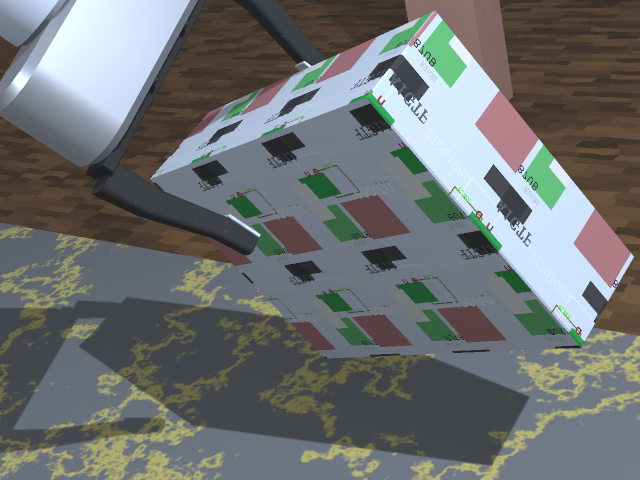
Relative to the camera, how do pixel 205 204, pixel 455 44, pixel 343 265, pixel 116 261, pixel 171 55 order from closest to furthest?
pixel 455 44 < pixel 171 55 < pixel 343 265 < pixel 205 204 < pixel 116 261

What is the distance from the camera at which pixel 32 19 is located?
0.51 m

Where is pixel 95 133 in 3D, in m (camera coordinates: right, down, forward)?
(-0.103, -0.049, 0.518)

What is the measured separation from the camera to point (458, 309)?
0.58m

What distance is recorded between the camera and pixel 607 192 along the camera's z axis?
2.33 metres

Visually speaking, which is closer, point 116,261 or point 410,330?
point 410,330

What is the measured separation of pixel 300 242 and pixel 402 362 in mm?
154

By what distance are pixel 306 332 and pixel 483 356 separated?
0.12 metres

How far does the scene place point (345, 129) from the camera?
0.52 meters

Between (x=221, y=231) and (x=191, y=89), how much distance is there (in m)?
3.00

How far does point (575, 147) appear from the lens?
8.363ft

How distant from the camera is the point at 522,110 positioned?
280.2 cm

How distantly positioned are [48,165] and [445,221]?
279.5cm

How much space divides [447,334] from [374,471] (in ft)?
0.33

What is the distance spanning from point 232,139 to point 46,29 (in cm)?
12.6

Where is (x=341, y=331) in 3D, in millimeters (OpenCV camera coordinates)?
(13, 55, 682)

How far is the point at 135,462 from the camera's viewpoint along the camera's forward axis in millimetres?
707

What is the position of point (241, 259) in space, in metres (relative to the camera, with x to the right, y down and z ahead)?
(-0.048, 0.012, 0.687)

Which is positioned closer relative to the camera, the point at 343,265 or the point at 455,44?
the point at 455,44

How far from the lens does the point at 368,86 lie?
1.631ft

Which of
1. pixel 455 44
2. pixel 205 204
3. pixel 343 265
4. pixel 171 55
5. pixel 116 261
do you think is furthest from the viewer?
pixel 116 261

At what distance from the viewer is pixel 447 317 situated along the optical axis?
59.3cm
